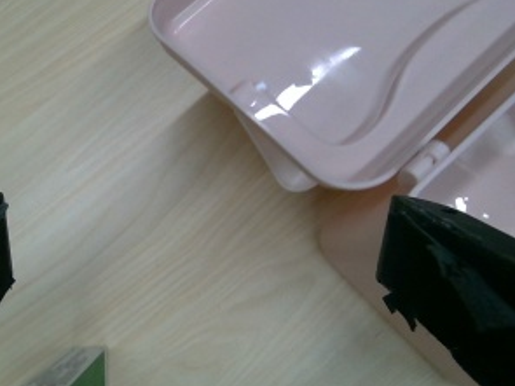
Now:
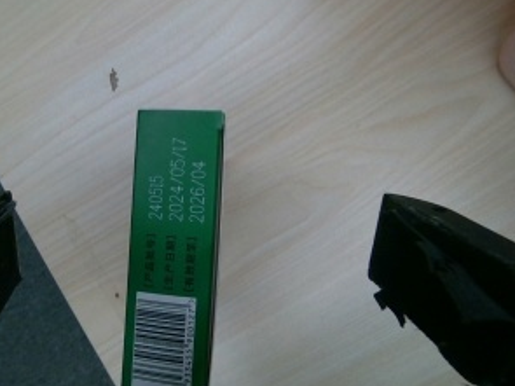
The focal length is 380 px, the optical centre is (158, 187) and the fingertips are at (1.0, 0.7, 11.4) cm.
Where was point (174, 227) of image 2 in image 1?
out of view
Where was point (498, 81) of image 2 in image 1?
[322, 260]
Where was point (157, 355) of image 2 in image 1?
out of view
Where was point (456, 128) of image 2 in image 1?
[299, 303]
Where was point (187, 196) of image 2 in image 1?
out of view
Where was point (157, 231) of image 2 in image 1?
out of view
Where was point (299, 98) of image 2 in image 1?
[168, 287]
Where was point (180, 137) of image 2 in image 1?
out of view
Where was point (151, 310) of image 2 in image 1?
out of view
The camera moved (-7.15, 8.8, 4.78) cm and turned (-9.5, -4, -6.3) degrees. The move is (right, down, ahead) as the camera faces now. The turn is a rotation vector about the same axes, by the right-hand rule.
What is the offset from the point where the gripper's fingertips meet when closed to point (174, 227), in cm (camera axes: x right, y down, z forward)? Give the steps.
Same point in image 1: out of view, so can't triangulate
Depth: about 11.9 cm
Right of the camera = (x - centre x) * depth / focal length = (174 - 158) * 11.9 / 380 = 0.5 cm
Down from the camera = (y - centre y) * depth / focal length = (227 - 187) * 11.9 / 380 = 1.3 cm
From the fingertips = (right, down, depth) - fingertips = (0.5, 1.3, 11.9) - (1.0, 0.7, 11.4) = (-0.5, 0.6, 0.5) cm
Between the fingers? yes
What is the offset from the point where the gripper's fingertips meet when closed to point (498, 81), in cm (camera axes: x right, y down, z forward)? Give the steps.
Same point in image 1: (322, 260)
Lens distortion: small
Without the rotation = (322, 260) rotated by (9.5, 4, 6.3) degrees = (345, 217)
Disparity in x = 345 - 498 = -153 px
Pixels from centre = 345 - 158 = 187 px
Depth = (focal length * move right - pixels from centre * move ahead) / disparity = (380 * (-7.15) - 187 * 4.78) / (-153) = (-2717 - 893.86) / (-153) = -3610.86 / (-153) = 23.6 cm
Right of the camera: about 21.3 cm
Down from the camera: about -6.7 cm
From the fingertips = (right, down, depth) - fingertips = (21.3, -6.7, 23.6) - (1.0, 0.7, 11.4) = (20.3, -7.4, 12.2) cm
Between the fingers? no
